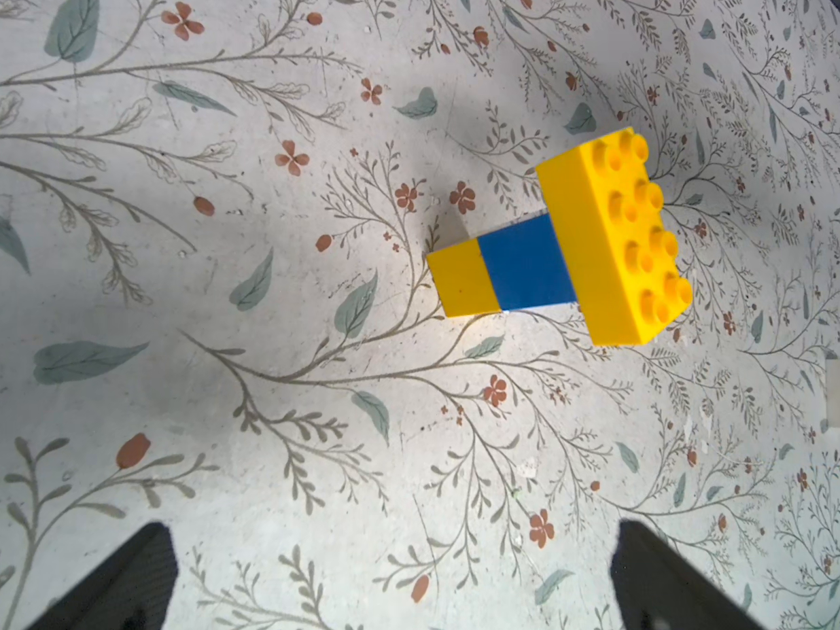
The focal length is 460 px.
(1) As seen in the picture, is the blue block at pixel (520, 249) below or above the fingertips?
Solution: Above
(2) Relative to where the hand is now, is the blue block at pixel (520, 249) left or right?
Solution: Right
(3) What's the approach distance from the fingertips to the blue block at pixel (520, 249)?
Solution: Around 98 millimetres
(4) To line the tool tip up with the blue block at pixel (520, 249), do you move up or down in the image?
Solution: Up
